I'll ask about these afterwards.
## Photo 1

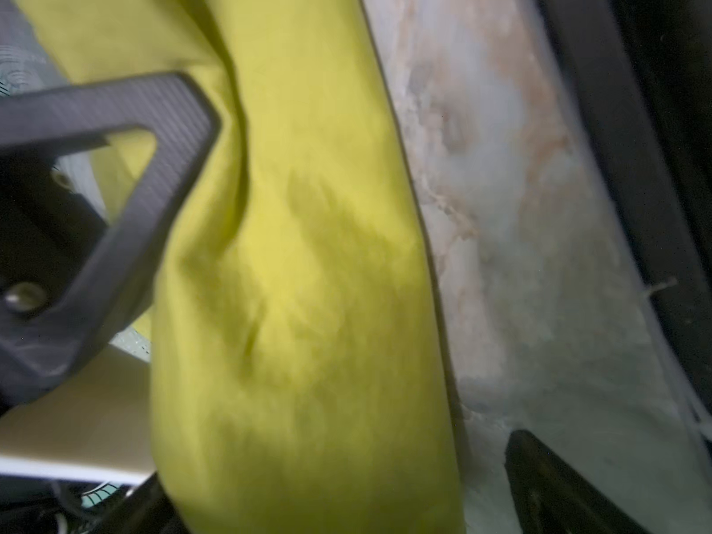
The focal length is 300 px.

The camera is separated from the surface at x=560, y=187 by 6.6 cm.
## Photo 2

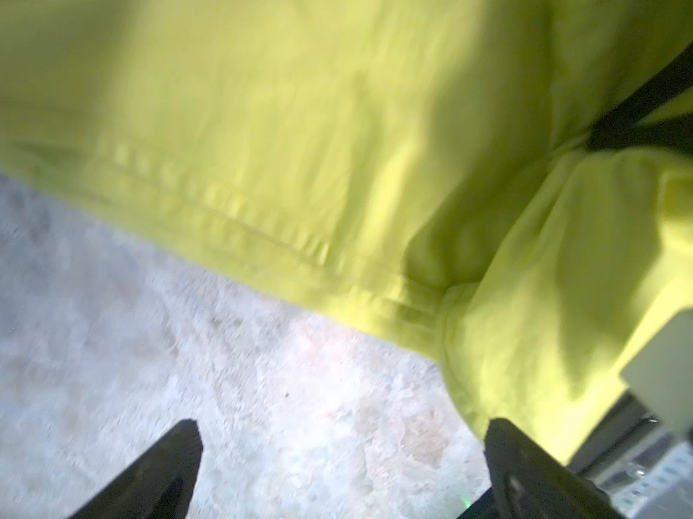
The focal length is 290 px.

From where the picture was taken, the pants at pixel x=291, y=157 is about 13.8 cm away.
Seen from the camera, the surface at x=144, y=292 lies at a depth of 16.5 cm.
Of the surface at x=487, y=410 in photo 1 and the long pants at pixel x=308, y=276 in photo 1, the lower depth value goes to the long pants at pixel x=308, y=276 in photo 1.
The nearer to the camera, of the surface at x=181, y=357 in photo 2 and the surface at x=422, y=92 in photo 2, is the surface at x=422, y=92 in photo 2.
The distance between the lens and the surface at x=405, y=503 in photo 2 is 25.8 cm.
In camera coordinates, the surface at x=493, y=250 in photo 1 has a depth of 8.3 cm.
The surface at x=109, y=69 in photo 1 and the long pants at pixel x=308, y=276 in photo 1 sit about 6.2 cm from each other.
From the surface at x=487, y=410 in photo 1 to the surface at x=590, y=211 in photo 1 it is 7.5 cm.
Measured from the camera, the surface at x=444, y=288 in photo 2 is 17.3 cm away.
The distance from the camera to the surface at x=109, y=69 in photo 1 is 6.8 cm.
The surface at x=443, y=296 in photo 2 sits 17.4 cm from the camera.
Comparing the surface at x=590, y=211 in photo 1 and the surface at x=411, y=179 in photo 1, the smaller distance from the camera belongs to the surface at x=590, y=211 in photo 1.
